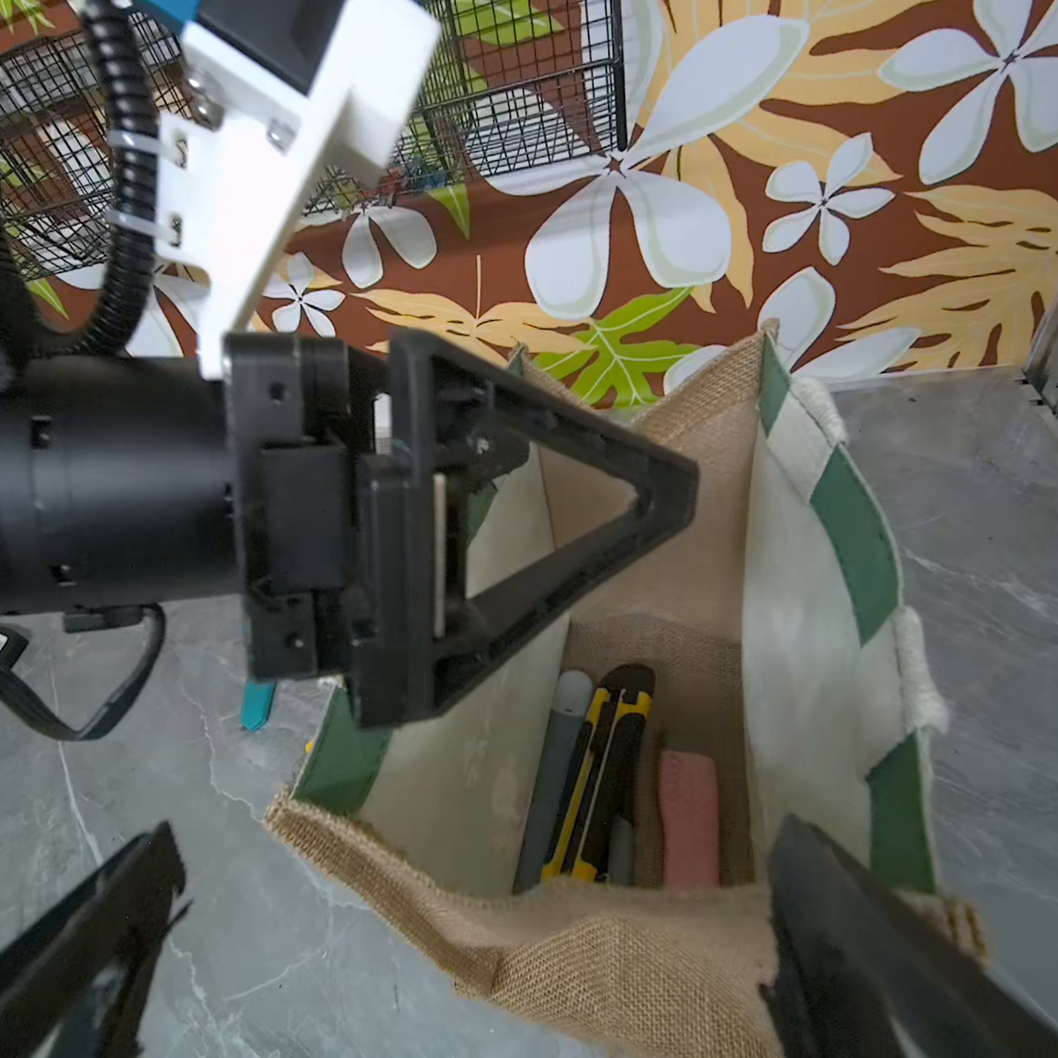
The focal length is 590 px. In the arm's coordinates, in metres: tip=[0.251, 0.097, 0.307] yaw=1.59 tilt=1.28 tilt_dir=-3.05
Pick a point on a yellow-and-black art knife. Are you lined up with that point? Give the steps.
Yellow-and-black art knife: pixel (607, 780)
Where the gripper would land, going straight down: below the image
Error right in the image ≈ 0.023 m
Error up in the image ≈ 0.131 m
Image right, in the arm's axes = (cos(yaw), sin(yaw)) = (cos(1.59), sin(1.59)) = (-0.019, 1.000)
Image up, in the arm's axes = (-sin(yaw), cos(yaw)) = (-1.000, -0.019)
Move = error right · image right + error up · image up = 0.023 · (-0.019, 1.000) + 0.131 · (-1.000, -0.019) = (-0.131, 0.021) m
New position = tip + move = (0.251, 0.097) + (-0.131, 0.021) = (0.120, 0.118) m
Distance to move = √((-0.131)² + 0.021²) = 0.133 m
Lined up (within 0.02 m)? 0.133 ≥ 0.02, so no
